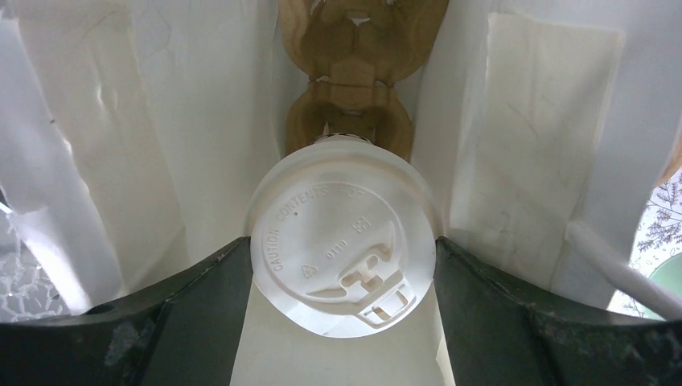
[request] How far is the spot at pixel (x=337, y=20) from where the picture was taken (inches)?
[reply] 9.1 inches
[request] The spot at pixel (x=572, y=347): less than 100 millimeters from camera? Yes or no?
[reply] yes
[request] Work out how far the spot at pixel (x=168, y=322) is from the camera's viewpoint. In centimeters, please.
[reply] 7.5 centimeters
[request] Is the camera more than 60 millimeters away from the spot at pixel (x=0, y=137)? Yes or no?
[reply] yes
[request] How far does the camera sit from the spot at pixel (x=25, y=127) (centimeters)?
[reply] 8.7 centimeters
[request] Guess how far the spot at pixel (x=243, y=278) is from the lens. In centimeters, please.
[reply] 12.7 centimeters
